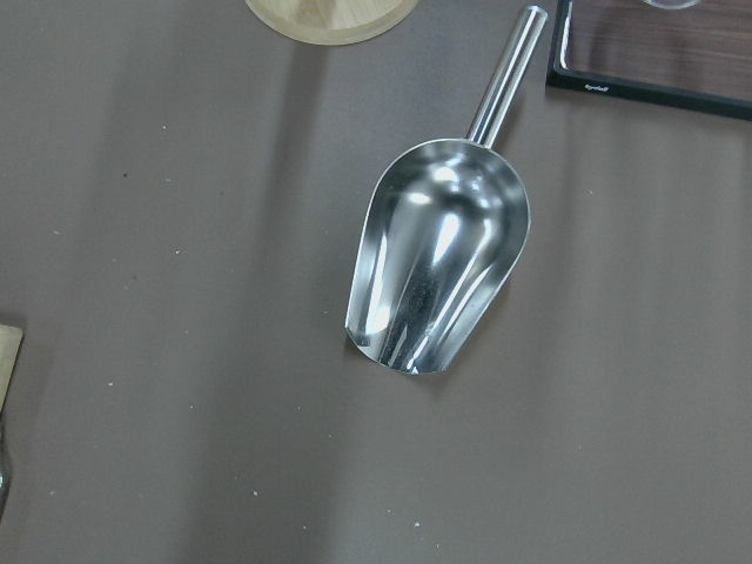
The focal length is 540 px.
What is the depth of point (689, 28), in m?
0.389
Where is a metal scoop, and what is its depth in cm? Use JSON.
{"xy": [448, 220], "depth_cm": 34.8}
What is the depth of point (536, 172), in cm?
37.6
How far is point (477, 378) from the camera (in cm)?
35.2
